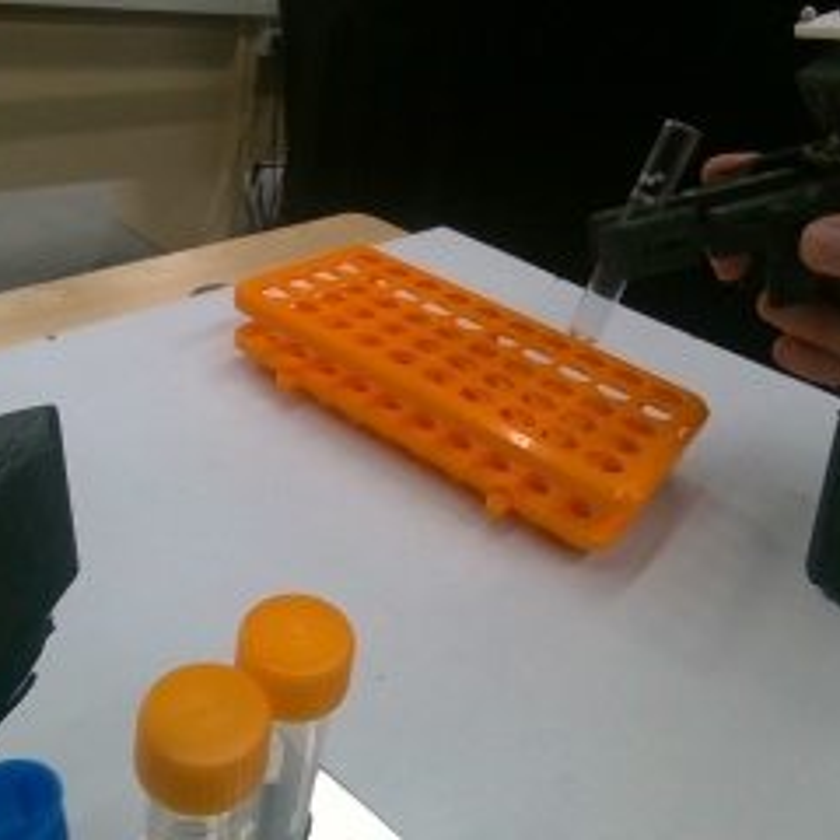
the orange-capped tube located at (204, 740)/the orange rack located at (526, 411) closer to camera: orange-capped tube
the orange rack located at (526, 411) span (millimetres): 243
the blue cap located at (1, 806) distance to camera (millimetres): 207
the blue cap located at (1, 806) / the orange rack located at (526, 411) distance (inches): 10
